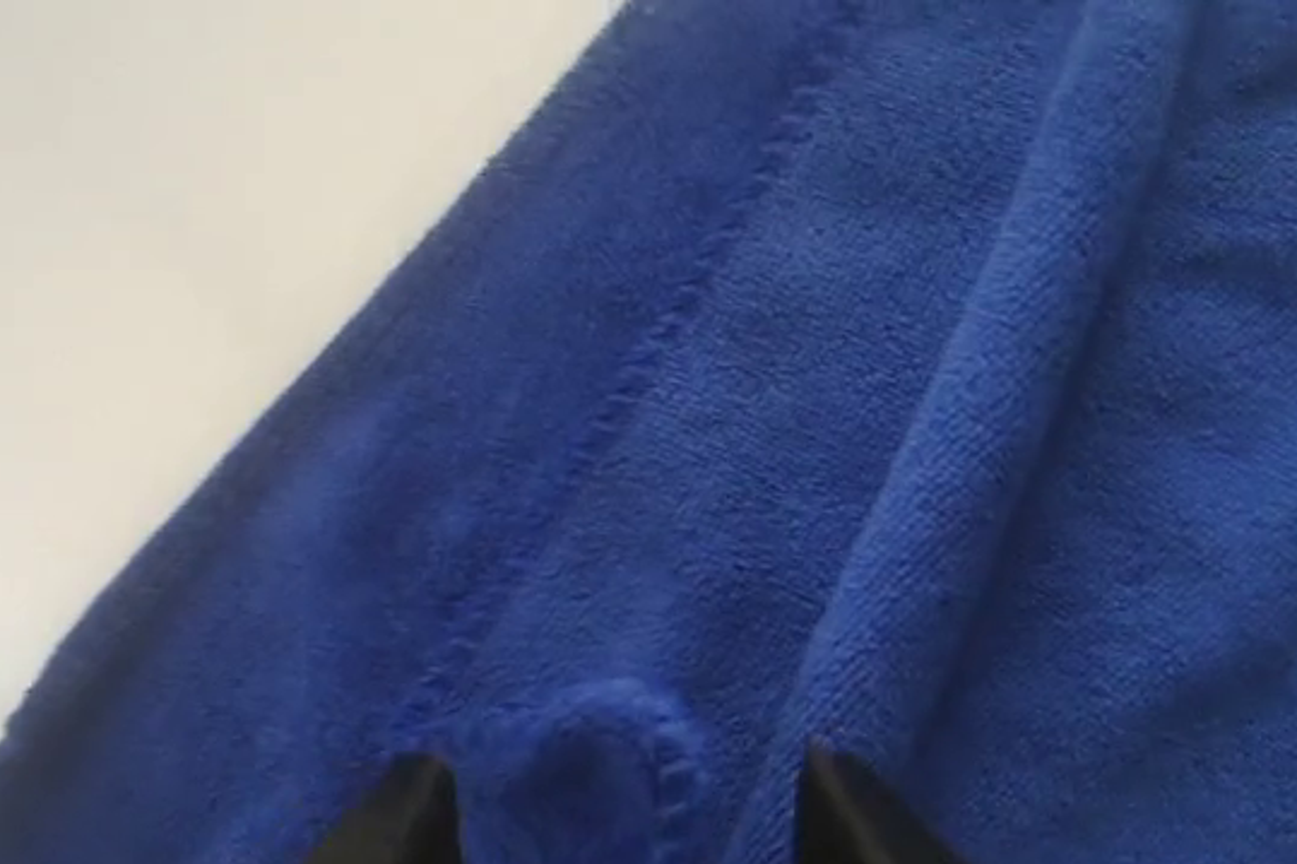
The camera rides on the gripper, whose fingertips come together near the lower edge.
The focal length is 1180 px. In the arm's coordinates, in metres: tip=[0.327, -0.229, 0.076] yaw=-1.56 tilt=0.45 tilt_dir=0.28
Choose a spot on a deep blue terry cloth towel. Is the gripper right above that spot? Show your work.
Deep blue terry cloth towel: pixel (881, 383)
Going straight down, the gripper lands at: (660, 776)
Gap right in the picture ≈ 0.033 m
Gap up in the picture ≈ 0.057 m
Picture right, in the arm's axes = (cos(yaw), sin(yaw)) = (cos(-1.56), sin(-1.56)) = (0.011, -1.000)
Picture up, in the arm's axes = (-sin(yaw), cos(yaw)) = (1.000, 0.011)
Move = gap right × picture right + gap up × picture up = 0.033 × (0.011, -1.000) + 0.057 × (1.000, 0.011) = (0.057, -0.032) m
Target = tip + move = (0.327, -0.229) + (0.057, -0.032) = (0.384, -0.261) m
Distance to move = √(0.057² + (-0.032)²) = 0.065 m
Lined up (within 0.02 m)? 0.065 ≥ 0.02, so no
